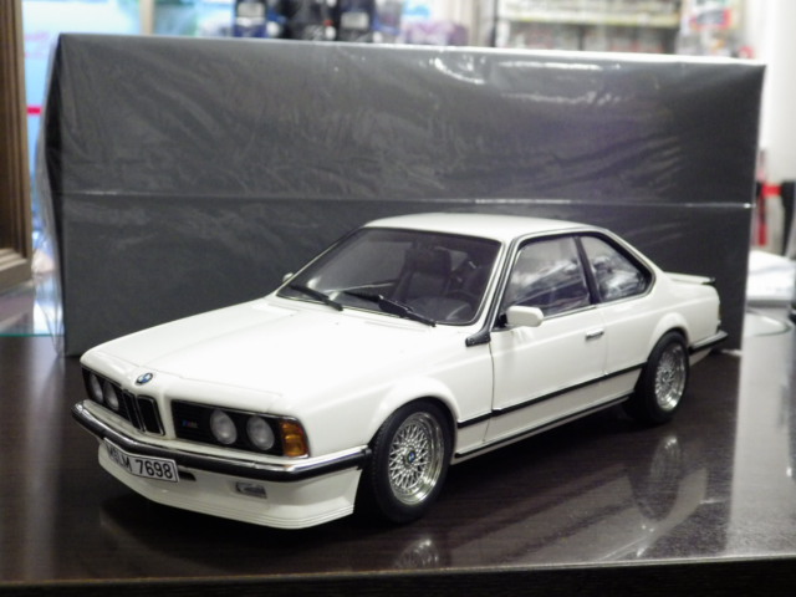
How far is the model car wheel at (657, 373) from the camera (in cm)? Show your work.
Edges: (684, 336), (638, 423)
True span ≈ 3.6 cm
Apparent span = √((684 − 638)² + (423 − 336)²) = 98 px
Focal length ≈ 1150 px
Depth = focal length × true span ÷ apparent span = 1150 × 3.6 ÷ 98 = 42.2 cm
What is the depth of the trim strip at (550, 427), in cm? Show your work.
Edges: (452, 460), (625, 400)
True span ≈ 5.7 cm
Apparent span = √((625 − 452)² + (460 − 400)²) = 183 px
Depth = focal length × true span ÷ apparent span = 1150 × 5.7 ÷ 183 = 35.8 cm
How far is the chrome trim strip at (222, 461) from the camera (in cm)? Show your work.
Edges: (74, 419), (362, 465)
True span ≈ 7.6 cm
Apparent span = √((362 − 74)² + (465 − 419)²) = 292 px
Depth = focal length × true span ÷ apparent span = 1150 × 7.6 ÷ 292 = 29.9 cm
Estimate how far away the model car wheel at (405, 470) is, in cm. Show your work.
Edges: (426, 400), (389, 524)
True span ≈ 3.5 cm
Apparent span = √((426 − 389)² + (524 − 400)²) = 129 px
Depth = focal length × true span ÷ apparent span = 1150 × 3.5 ÷ 129 = 31.2 cm
